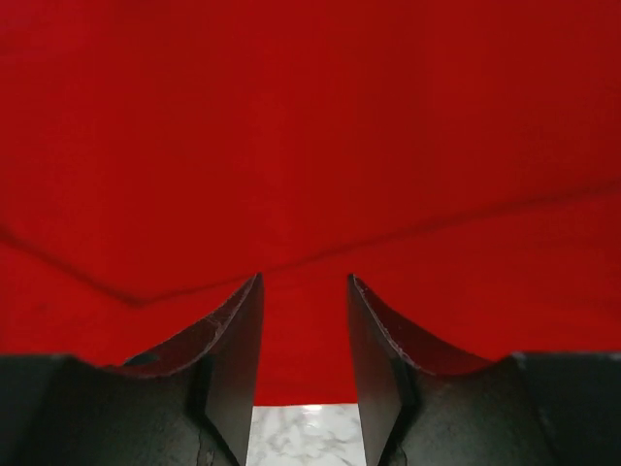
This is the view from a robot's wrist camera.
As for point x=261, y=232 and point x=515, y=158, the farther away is point x=261, y=232.
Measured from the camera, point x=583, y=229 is 0.229 meters away.
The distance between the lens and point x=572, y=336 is 0.233 meters.
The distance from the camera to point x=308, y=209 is 0.284 meters.
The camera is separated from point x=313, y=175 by 0.281 meters.
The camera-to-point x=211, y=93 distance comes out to 0.305 meters.
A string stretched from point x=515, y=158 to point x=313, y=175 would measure 0.134 meters.
